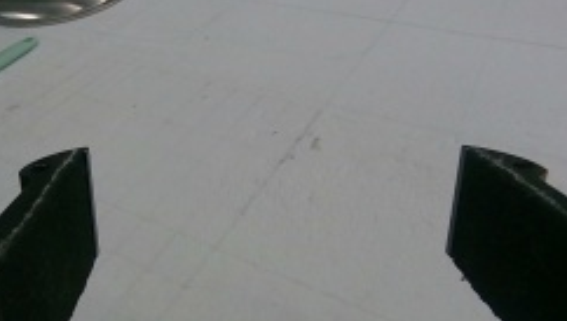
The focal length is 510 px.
**I wonder if pixel (x=69, y=113) is further away from the camera than pixel (x=15, y=221). Reply YES or NO.**
YES

**What's the as-the-crow-flies distance from pixel (x=549, y=76) to pixel (x=69, y=113), in metres? No need to be exact. Digits only.**
0.30

**Pick the farther one: pixel (x=507, y=48) or pixel (x=301, y=230).**
pixel (x=507, y=48)

**In three-dimensional space, how far apart are pixel (x=319, y=36) and pixel (x=15, y=221), in metres? No need to be exact. Digits only.**
0.33

**Could you estimate how much farther pixel (x=549, y=76) is from the camera than pixel (x=530, y=223), in metres? No need to be exact. Digits only.**
0.25

**What depth does the camera see pixel (x=319, y=36) at, in metres? No need to be exact. Digits only.**
0.38

